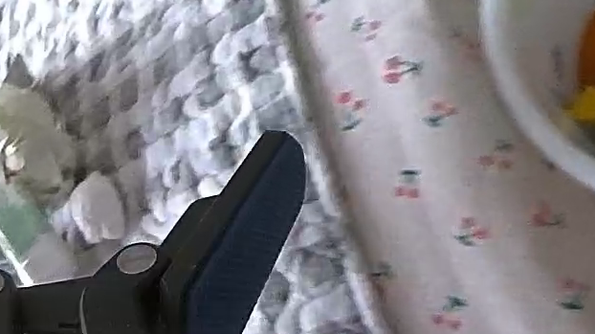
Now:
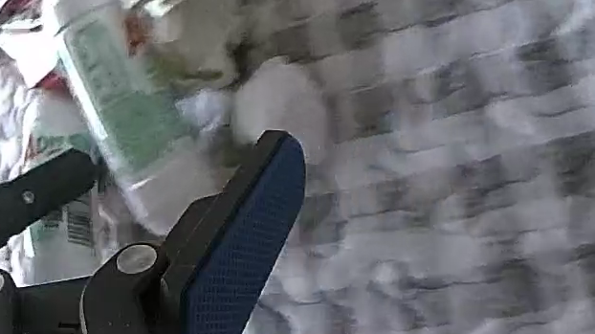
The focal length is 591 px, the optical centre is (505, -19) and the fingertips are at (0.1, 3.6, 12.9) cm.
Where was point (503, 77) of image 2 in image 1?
[204, 163]
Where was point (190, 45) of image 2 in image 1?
[36, 171]
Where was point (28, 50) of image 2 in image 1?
out of view
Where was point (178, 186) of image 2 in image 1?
[48, 264]
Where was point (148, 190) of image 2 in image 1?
[29, 268]
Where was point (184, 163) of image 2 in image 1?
[48, 248]
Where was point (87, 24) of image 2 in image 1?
out of view
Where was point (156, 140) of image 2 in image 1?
[29, 235]
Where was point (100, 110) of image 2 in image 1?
out of view
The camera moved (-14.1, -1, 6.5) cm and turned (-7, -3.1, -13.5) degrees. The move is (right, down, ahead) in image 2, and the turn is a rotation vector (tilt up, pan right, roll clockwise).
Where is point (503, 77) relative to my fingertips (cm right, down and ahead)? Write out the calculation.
Same point in image 1: (204, 163)
Lens distortion: too large to triangulate
Depth by eye ~ 19.4 cm
Right of the camera = (x - centre x) * depth / focal length = (503 - 505) * 19.4 / 591 = -0.1 cm
Down from the camera = (y - centre y) * depth / focal length = (77 - (-19)) * 19.4 / 591 = 3.2 cm
From the fingertips = (right, down, depth) - fingertips = (-0.1, 3.2, 19.4) - (0.1, 3.6, 12.9) = (-0.2, -0.4, 6.5) cm
Between the fingers? no
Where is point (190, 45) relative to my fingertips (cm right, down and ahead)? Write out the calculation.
Same point in image 1: (36, 171)
Lens distortion: too large to triangulate
Depth by eye ~ 18.4 cm
Right of the camera ~ -10.9 cm
Down from the camera ~ 2.2 cm
From the fingertips = (right, down, depth) - fingertips = (-10.9, 2.2, 18.4) - (0.1, 3.6, 12.9) = (-11.0, -1.4, 5.5) cm
Between the fingers? no
